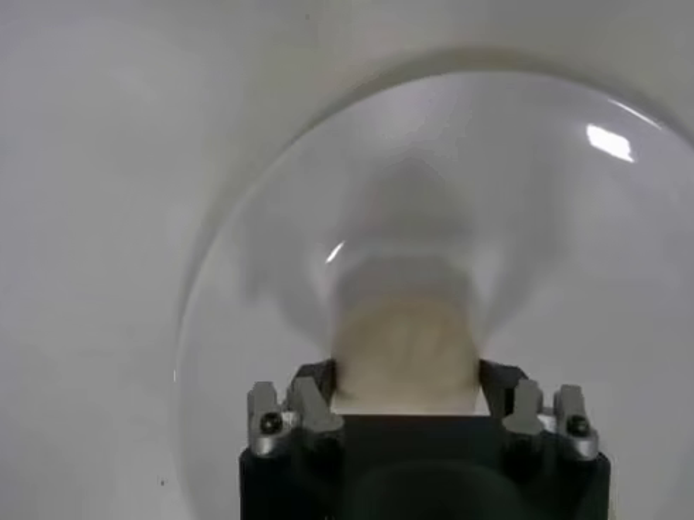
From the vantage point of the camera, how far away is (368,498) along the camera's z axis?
125 mm

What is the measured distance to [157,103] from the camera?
0.800 ft

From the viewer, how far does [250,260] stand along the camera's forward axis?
235 millimetres

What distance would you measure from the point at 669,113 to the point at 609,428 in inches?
6.96

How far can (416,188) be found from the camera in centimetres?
23.2

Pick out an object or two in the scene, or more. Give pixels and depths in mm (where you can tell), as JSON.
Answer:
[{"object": "plate", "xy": [566, 212], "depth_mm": 234}, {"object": "baozi", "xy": [403, 338]}]

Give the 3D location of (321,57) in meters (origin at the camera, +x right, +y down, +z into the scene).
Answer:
(-0.013, -0.105, 0.241)

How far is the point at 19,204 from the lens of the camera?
246 millimetres

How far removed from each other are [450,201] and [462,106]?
0.046 m

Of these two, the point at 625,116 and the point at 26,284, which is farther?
the point at 26,284

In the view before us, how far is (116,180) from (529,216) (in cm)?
21.3

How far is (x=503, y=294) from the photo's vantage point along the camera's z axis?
23.9 centimetres

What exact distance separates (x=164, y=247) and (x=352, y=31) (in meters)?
0.148

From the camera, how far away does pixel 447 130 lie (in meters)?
0.223

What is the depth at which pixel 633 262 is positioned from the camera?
0.773 ft

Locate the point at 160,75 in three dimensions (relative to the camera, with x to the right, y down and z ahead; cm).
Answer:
(-9.4, -9.4, 24.3)
